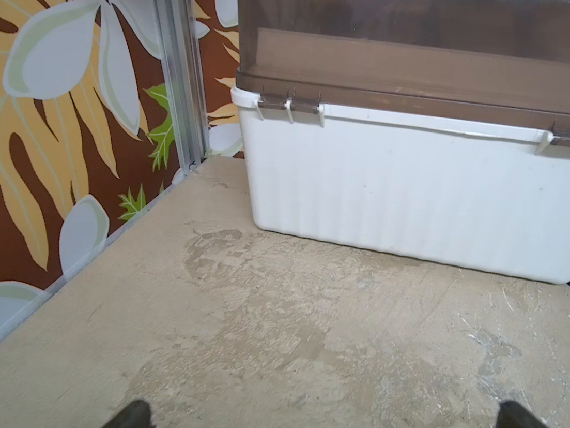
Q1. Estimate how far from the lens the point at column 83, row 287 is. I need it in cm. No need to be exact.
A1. 31cm

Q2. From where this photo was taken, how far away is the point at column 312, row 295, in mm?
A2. 295mm

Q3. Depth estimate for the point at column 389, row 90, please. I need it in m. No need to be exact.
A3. 0.26m

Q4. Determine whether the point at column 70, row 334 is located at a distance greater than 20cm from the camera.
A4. yes

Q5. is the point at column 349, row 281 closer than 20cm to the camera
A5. no

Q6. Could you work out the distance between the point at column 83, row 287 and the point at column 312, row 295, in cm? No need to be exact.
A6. 19cm

